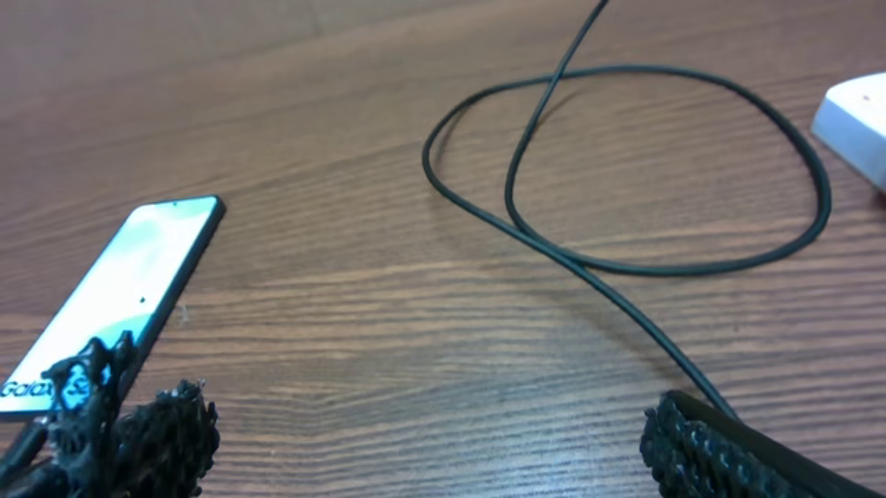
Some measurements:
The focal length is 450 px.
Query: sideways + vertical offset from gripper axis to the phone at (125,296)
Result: left: 190 millimeters and down: 68 millimeters
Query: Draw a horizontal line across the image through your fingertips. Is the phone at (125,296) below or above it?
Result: above
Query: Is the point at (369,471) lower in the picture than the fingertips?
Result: yes
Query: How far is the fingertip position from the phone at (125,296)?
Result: 257 millimeters
